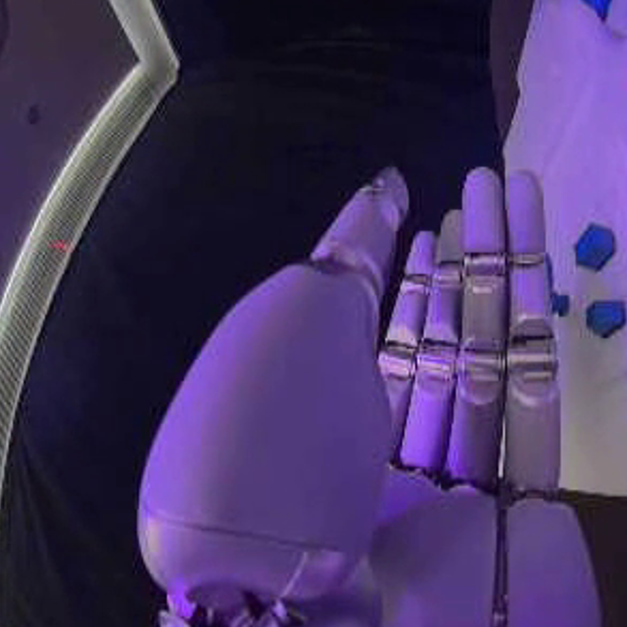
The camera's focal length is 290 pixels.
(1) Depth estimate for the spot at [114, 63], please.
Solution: 1.049 metres
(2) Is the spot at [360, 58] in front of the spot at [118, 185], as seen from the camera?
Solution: yes
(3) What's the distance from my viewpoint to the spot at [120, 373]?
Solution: 0.846 metres
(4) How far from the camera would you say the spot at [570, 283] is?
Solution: 0.155 metres
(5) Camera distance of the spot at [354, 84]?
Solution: 0.869 metres
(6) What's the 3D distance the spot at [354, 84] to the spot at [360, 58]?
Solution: 0.131 metres
